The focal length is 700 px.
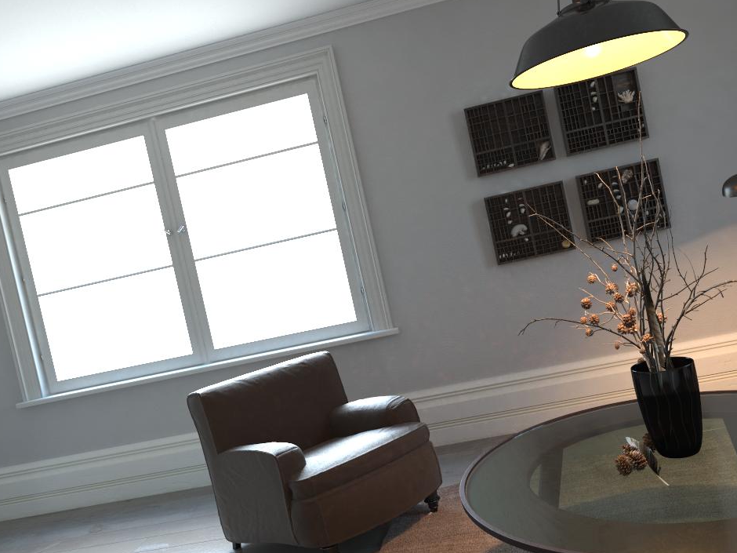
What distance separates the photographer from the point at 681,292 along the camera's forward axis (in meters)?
4.08

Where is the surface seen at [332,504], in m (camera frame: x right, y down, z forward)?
(-0.15, 0.92, 2.80)

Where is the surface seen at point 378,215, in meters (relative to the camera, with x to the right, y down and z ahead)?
(0.06, -0.38, 4.32)

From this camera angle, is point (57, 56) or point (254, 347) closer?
point (57, 56)

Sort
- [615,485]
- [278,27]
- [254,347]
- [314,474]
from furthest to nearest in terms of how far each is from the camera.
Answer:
[254,347]
[278,27]
[314,474]
[615,485]

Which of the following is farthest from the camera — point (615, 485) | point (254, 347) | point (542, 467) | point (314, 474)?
point (254, 347)

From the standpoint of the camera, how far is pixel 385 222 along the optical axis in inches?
170

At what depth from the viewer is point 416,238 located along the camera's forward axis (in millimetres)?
4295

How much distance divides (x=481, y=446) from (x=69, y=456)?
2.78m

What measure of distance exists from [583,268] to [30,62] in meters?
3.44

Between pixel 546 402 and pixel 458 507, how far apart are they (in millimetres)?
1207

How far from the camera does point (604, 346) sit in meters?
4.17

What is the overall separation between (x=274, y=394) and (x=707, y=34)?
3.16 meters

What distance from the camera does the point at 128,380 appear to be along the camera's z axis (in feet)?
15.4

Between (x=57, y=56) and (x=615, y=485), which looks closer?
(x=615, y=485)

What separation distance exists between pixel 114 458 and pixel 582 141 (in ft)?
11.9

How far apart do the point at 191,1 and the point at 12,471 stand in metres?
3.37

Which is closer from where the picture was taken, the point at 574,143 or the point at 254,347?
the point at 574,143

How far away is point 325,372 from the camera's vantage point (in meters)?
3.69

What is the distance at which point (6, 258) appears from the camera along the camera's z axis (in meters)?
4.72

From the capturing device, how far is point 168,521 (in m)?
4.03

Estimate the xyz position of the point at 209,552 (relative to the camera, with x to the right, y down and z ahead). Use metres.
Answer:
(-0.77, 1.35, 3.41)

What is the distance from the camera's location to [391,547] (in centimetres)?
297
